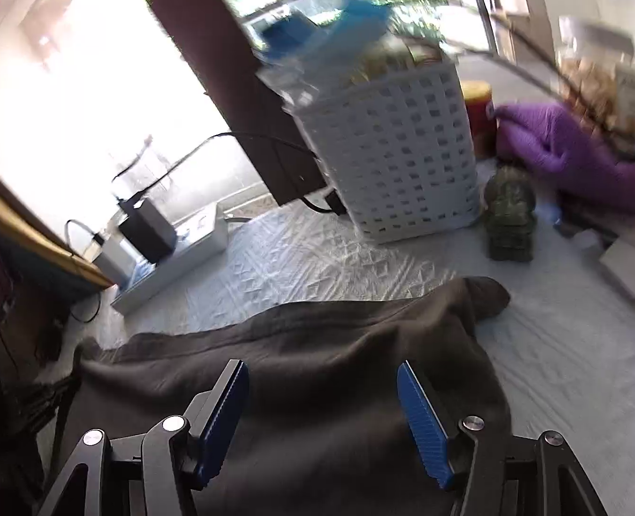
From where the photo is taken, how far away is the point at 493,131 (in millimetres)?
202

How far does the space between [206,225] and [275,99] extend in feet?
0.508

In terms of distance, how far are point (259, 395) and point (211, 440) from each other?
0.282 feet

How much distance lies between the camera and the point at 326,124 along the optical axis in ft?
0.481

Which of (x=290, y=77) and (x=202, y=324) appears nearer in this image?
(x=290, y=77)

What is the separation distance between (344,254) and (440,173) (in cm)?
9.3

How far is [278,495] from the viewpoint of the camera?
0.357 feet

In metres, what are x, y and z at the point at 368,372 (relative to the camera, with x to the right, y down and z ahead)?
(0.025, 0.057, 0.135)

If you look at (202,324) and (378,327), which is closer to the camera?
(378,327)

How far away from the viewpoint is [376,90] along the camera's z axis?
5.04 inches

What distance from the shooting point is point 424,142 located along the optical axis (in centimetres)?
14.7

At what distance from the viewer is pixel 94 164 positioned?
132.3cm

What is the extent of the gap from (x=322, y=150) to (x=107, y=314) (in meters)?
0.394

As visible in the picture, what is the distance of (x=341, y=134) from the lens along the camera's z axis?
0.151m

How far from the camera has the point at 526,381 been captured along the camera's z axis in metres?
0.106

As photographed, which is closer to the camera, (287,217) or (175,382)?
(175,382)

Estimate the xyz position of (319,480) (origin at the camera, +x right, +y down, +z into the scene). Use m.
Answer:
(0.000, 0.104, 0.108)

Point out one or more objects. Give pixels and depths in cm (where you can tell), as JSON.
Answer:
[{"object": "small green jar", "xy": [510, 214], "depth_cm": 13.7}, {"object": "white lattice basket", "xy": [411, 157], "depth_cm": 15.5}, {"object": "purple glove", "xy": [586, 152]}]
